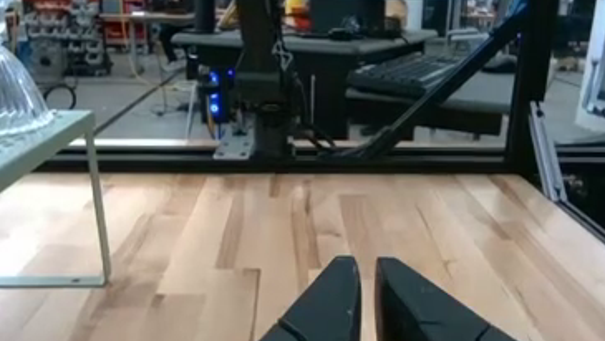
In terms of depth, which comes first from the camera: point [551, 313] or point [140, 14]?
Pretty sure it's point [551, 313].
Give the depth of point [136, 38] relative to the camera.
I'd say 352.7 centimetres.
From the viewpoint of this shot, is point [174, 273] under 30 centimetres away? (yes/no)
no
Which one is closer up, point [589, 207] or point [5, 33]?
I'd say point [5, 33].
Measure how far point [174, 273] and point [140, 14] are from each other.
It's about 330.0 centimetres.
